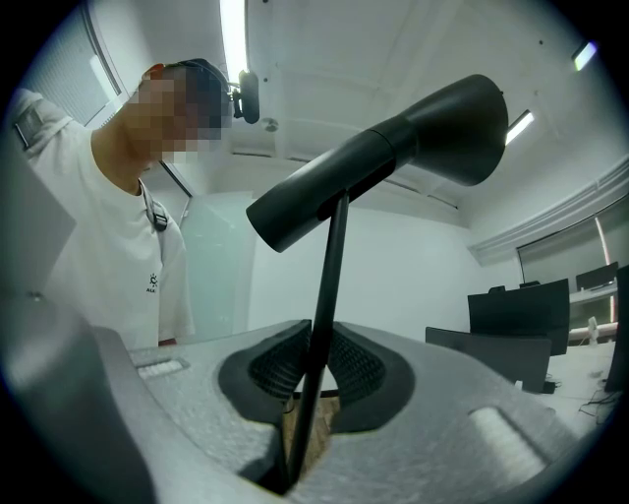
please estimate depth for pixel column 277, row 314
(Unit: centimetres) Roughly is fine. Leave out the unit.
152
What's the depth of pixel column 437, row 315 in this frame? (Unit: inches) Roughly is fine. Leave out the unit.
67
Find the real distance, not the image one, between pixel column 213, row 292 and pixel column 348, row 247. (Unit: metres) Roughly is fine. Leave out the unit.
1.54
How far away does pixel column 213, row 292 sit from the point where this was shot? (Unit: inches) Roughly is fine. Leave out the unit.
47
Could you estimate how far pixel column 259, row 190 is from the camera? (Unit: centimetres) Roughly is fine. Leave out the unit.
214
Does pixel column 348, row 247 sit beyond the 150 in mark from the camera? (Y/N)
N.
